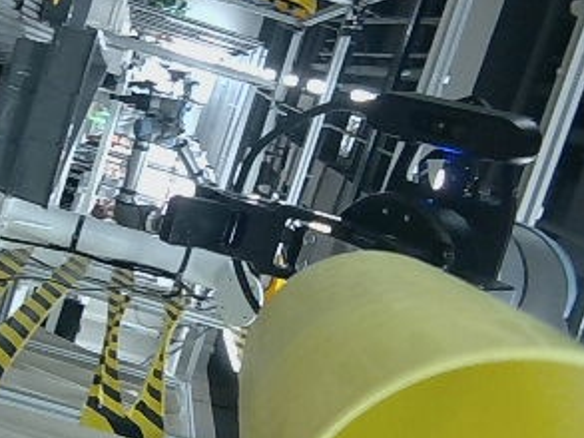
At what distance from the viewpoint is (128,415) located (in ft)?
6.705

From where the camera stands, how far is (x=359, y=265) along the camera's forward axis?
210 mm

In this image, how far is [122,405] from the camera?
2091 millimetres

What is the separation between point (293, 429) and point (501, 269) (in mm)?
367

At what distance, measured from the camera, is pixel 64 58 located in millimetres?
2161

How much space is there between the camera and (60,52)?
2.159 m

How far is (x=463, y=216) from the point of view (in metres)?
0.467

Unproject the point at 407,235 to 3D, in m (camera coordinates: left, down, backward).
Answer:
(-0.053, 0.008, -0.441)

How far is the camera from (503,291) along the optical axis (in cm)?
50.7

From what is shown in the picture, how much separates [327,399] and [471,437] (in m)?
0.074

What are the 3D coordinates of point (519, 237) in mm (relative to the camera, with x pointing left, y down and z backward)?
(-126, 10, -539)

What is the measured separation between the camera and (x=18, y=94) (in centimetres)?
215.1

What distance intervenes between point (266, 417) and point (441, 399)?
0.201ft

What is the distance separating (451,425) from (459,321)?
0.059 metres

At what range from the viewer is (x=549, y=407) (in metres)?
0.195

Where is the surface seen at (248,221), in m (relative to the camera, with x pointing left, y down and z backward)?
(0.020, 0.001, -0.425)
